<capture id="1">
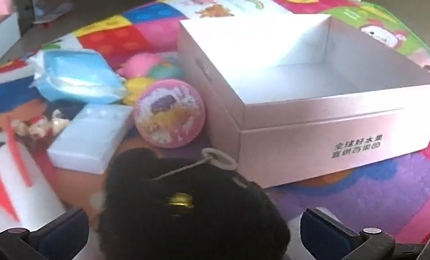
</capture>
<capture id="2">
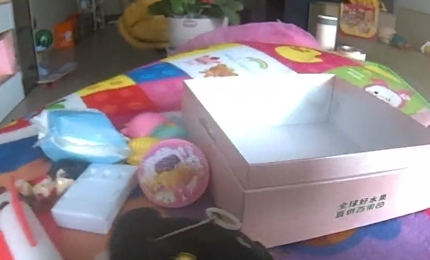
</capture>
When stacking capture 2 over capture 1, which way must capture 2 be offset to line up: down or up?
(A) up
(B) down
(A)
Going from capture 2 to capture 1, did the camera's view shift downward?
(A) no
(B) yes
(B)
